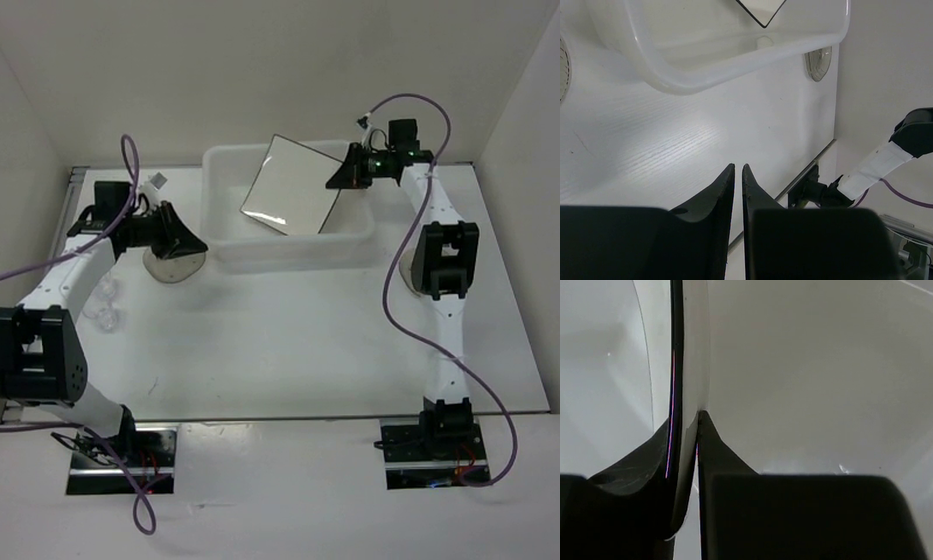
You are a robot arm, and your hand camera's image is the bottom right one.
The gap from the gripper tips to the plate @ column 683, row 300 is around 6.2 cm.
